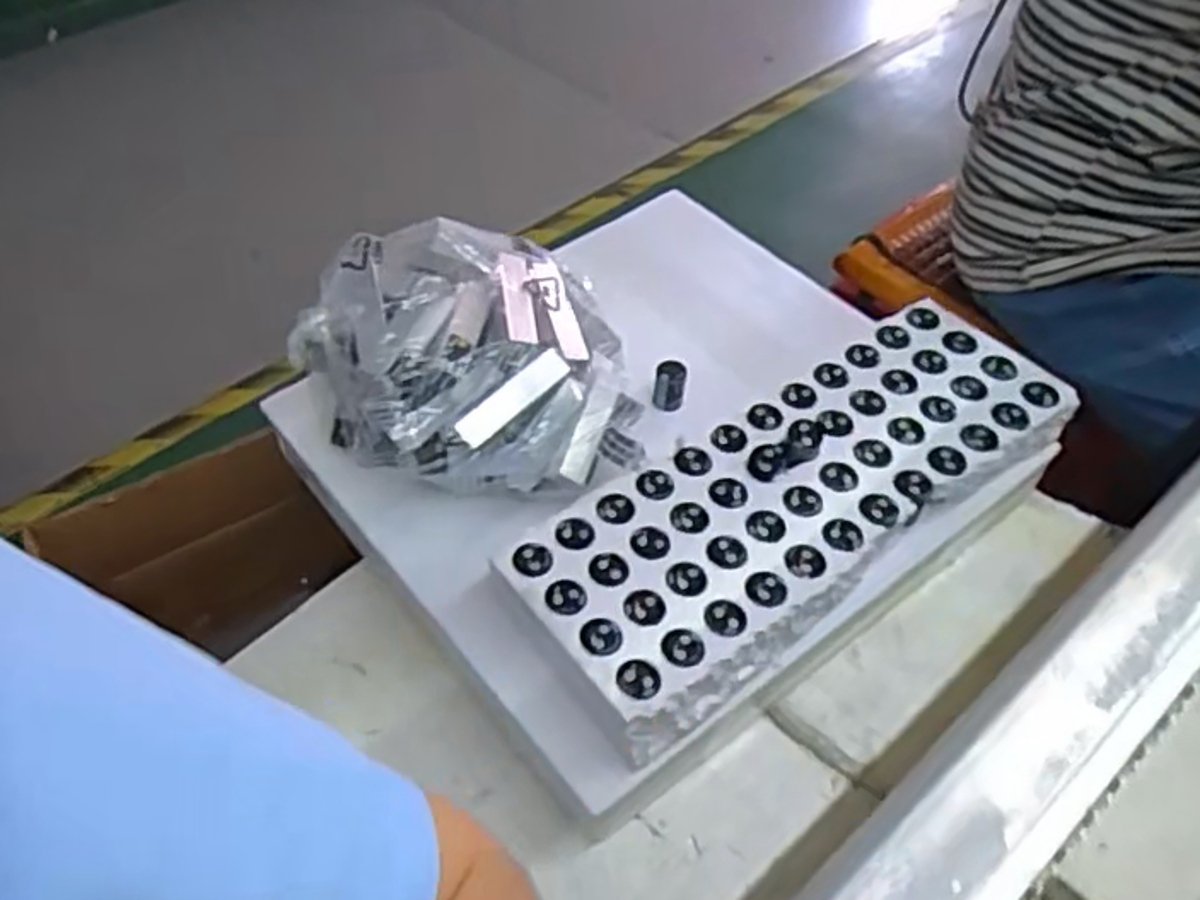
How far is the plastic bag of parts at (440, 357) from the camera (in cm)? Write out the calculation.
Edge pixels: (289, 355), (623, 355)
Real size ≈ 22.1 cm
Apparent size = 623 − 289 = 334 px
Focal length ≈ 970 px
Depth = focal length × real size / apparent size = 970 × 22.1 / 334 = 64.2 cm
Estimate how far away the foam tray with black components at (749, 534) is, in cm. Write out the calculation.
Edge pixels: (579, 682), (1025, 357)
Real size ≈ 34.5 cm
Apparent size = √((1025 − 579)² + (682 − 357)²) = 552 px
Depth = focal length × real size / apparent size = 970 × 34.5 / 552 = 60.6 cm
